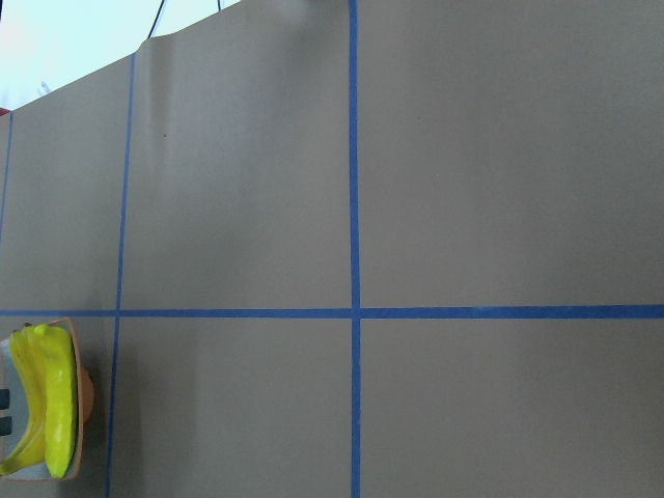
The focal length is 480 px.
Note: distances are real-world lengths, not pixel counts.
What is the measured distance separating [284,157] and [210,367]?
0.27m

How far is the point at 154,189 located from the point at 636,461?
623 mm

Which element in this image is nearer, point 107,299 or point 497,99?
point 497,99

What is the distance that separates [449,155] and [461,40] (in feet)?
0.36

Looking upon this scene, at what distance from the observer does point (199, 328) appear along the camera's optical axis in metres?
0.60

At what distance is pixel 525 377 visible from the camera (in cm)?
38.6

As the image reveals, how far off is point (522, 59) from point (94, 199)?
64.5 centimetres

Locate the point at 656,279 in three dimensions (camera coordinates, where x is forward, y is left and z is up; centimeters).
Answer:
(34.4, -23.4, -2.3)

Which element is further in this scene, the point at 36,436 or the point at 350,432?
the point at 36,436

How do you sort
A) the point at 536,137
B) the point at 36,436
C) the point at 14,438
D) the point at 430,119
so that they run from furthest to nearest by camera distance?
the point at 14,438 → the point at 36,436 → the point at 430,119 → the point at 536,137

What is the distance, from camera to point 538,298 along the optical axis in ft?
1.27

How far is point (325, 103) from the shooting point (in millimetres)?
526

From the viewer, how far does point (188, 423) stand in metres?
0.59

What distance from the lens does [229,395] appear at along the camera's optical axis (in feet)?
1.83

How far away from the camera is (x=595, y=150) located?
1.231ft

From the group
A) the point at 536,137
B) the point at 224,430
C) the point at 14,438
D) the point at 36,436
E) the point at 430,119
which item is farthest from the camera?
the point at 14,438

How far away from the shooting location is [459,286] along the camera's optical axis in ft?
1.39

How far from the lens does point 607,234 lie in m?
0.36

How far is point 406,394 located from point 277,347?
6.20 inches

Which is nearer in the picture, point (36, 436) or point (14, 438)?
point (36, 436)

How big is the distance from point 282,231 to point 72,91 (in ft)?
1.82

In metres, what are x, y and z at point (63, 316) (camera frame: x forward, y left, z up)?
(0.771, 0.433, -0.113)

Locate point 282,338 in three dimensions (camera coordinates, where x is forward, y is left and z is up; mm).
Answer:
(524, 54, -100)
